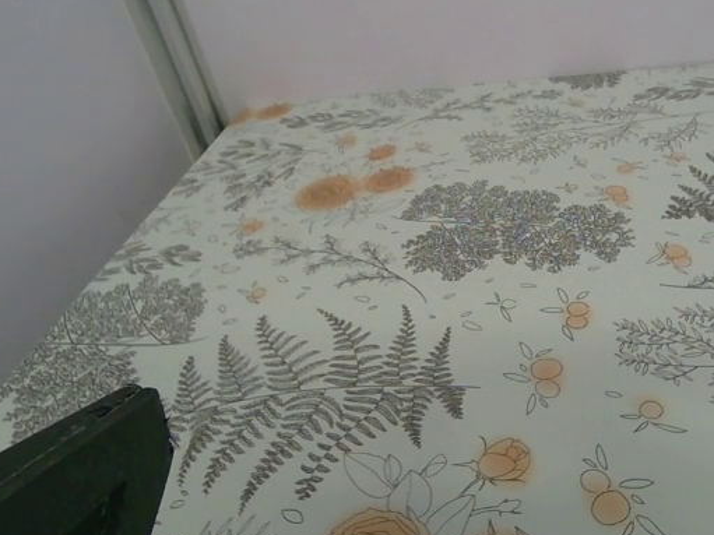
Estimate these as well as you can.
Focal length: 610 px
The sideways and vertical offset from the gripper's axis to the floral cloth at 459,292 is 0.6 cm right and 9.0 cm down.
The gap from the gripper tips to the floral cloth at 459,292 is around 19.8 cm.
